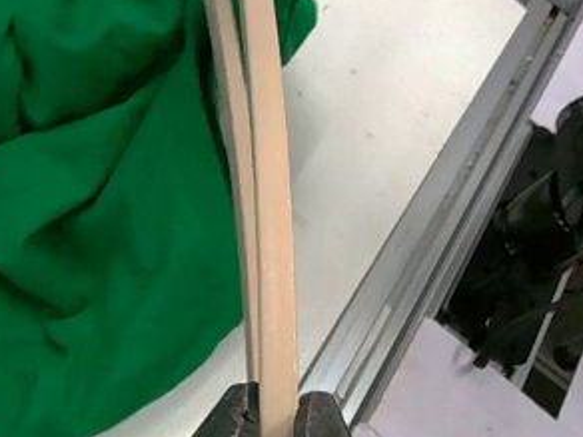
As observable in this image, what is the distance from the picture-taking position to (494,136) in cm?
61.5

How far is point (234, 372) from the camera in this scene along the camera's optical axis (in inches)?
17.79

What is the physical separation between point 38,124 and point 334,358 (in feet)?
0.711

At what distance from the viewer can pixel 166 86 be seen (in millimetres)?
410

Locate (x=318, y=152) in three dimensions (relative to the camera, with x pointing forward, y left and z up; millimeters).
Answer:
(542, -19, 43)

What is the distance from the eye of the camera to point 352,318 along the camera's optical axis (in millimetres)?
498

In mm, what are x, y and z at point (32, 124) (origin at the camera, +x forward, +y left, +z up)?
(408, 131, 46)

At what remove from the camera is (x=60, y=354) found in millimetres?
411

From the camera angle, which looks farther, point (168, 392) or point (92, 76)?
point (168, 392)

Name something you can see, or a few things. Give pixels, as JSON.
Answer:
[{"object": "hanger", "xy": [264, 130]}]

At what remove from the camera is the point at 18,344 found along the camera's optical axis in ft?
1.331

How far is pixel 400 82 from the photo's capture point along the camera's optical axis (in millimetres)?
599

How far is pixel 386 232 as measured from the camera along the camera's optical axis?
1.759 feet

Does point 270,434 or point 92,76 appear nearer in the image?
point 270,434

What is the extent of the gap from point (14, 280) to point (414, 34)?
369 mm

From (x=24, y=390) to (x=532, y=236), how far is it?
33.9 cm

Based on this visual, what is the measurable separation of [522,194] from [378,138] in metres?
0.108

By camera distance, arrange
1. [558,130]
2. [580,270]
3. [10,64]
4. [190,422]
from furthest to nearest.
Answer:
[580,270] → [558,130] → [190,422] → [10,64]
